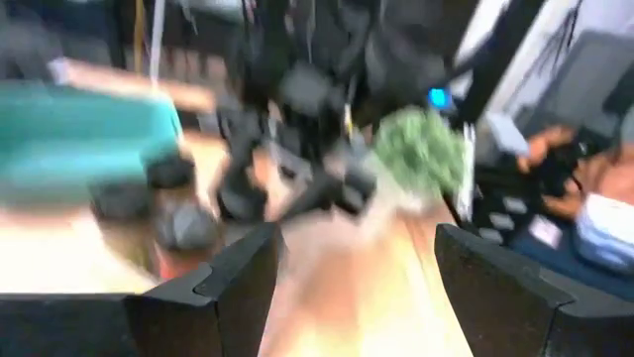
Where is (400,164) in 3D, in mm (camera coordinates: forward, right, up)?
(449, 113, 25)

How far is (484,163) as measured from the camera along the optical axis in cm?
69.5

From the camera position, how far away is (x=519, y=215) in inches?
25.93

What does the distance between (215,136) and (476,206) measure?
0.53 m

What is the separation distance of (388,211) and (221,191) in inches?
7.85

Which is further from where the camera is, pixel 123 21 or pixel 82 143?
pixel 123 21

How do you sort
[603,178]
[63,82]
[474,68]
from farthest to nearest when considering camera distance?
[603,178]
[63,82]
[474,68]

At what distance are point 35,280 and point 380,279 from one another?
347 mm

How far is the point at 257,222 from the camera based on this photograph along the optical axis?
10.66 inches

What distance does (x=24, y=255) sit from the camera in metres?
0.31

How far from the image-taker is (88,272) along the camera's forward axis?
30.8cm

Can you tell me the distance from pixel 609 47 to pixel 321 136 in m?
1.51

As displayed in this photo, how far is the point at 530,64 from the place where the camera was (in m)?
2.61

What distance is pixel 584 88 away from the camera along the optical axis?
1285 millimetres

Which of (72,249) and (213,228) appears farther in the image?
(72,249)

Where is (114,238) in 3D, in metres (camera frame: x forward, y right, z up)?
(0.247, -0.159, -0.044)

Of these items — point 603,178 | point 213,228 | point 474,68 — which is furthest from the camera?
point 603,178

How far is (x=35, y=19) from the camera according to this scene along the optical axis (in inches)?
96.37

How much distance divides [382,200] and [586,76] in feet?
4.58

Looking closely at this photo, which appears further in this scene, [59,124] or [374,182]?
[59,124]

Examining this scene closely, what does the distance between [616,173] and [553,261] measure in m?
0.49

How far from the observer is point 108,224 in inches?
9.53

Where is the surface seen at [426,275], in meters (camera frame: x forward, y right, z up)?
(0.405, 0.135, -0.118)
